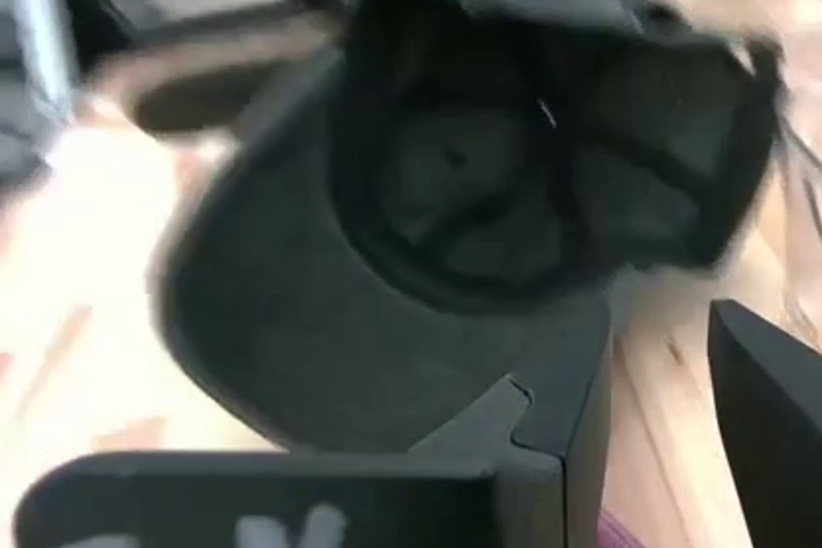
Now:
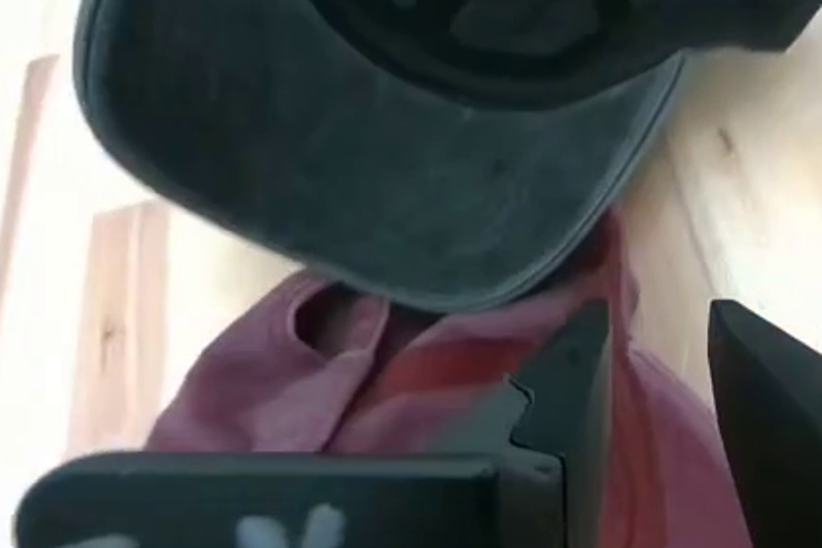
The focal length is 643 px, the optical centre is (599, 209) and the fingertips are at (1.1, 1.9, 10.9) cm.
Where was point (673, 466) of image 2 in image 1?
out of view
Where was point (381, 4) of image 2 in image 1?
[397, 239]
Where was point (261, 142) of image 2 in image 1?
[282, 338]
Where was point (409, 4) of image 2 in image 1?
[418, 243]
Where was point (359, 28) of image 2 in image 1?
[377, 255]
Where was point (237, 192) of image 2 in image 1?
[252, 380]
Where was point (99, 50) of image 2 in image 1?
[183, 249]
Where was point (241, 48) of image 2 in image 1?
[284, 261]
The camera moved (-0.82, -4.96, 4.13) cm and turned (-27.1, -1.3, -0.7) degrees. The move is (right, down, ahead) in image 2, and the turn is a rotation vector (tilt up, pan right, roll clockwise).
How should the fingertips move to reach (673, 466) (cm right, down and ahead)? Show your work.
In image 1: out of view, so can't triangulate
Depth by eye ~ 20.5 cm
Right of the camera = (x - centre x) * depth / focal length = (673 - 599) * 20.5 / 643 = 2.4 cm
Down from the camera = (y - centre y) * depth / focal length = (466 - 209) * 20.5 / 643 = 8.2 cm
Offset = (right, down, depth) - fingertips = (2.4, 8.2, 20.5) - (1.1, 1.9, 10.9) = (1.3, 6.3, 9.6) cm
Between the fingers? no
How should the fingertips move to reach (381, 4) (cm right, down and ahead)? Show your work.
In image 1: (397, 239)
Lens distortion: small
With the camera's turn undone = (397, 239) rotated by (27.1, 1.3, 0.7) degrees = (396, -85)
Shift in y = -85 - 4 = -89 px
Pixels from centre = -85 - 209 = -294 px
Depth = (focal length * move down - pixels from centre * move ahead) / shift = (643 * (-4.96) - (-294) * 4.13) / (-89) = (-3189.28 - (-1214.22)) / (-89) = -1975.06 / (-89) = 22.2 cm
Right of the camera = (x - centre x) * depth / focal length = (381 - 599) * 22.2 / 643 = -7.5 cm
Down from the camera = (y - centre y) * depth / focal length = (4 - 209) * 22.2 / 643 = -7.1 cm
Offset = (right, down, depth) - fingertips = (-7.5, -7.1, 22.2) - (1.1, 1.9, 10.9) = (-8.6, -9.0, 11.3) cm
Between the fingers? no
